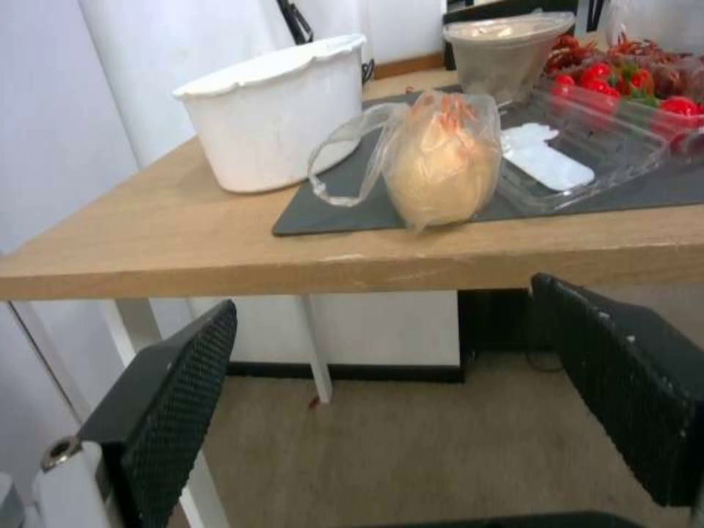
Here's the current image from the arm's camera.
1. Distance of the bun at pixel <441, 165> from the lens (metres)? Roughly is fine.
Looks like 0.24 m.
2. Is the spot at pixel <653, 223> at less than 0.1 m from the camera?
No.
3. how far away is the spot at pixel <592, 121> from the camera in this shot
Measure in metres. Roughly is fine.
Somewhere near 0.29 m.
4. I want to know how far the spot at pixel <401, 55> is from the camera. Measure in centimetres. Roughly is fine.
Depth: 78 cm.
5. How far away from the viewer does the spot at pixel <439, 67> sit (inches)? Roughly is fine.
It's 29 in away.
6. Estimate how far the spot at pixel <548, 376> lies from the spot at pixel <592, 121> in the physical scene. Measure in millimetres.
Looks like 893 mm.
